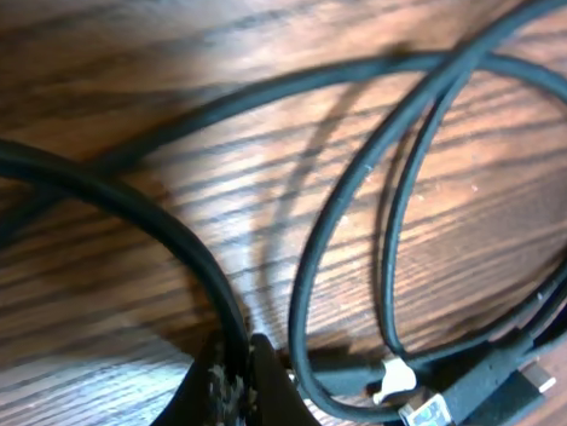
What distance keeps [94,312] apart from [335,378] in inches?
2.51

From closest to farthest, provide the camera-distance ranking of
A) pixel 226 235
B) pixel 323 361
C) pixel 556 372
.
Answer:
pixel 226 235 < pixel 323 361 < pixel 556 372

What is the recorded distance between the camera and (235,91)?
0.243 feet

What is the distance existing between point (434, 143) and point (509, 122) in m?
0.02

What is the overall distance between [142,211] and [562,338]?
14.4 cm

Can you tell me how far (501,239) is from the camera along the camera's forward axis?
0.12 m

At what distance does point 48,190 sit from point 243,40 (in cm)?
4.4

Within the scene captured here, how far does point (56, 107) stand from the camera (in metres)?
0.06

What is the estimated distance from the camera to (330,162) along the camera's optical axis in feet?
0.29

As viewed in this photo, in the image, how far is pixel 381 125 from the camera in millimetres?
91

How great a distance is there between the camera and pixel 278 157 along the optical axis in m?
0.08

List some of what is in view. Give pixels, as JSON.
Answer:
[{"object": "strand", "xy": [160, 230]}]

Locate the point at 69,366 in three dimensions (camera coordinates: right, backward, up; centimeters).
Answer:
(-4.6, -8.0, -3.3)

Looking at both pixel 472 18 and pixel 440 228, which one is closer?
pixel 472 18

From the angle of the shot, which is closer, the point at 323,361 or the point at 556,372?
the point at 323,361

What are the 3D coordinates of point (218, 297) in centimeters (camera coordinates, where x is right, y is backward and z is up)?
(-1.5, -8.6, -1.8)

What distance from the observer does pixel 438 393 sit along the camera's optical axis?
0.12m

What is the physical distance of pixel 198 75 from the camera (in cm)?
7.0
